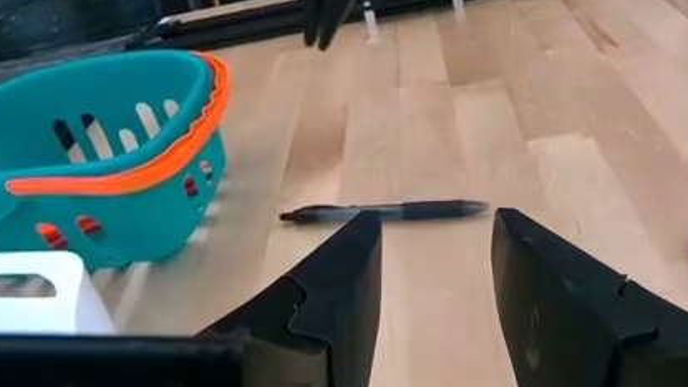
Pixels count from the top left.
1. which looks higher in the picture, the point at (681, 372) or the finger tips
the finger tips
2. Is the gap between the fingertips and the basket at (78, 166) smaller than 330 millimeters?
yes
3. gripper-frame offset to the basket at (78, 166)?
186 millimeters to the left, 61 millimeters down, 179 millimeters forward
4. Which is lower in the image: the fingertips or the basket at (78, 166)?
the fingertips
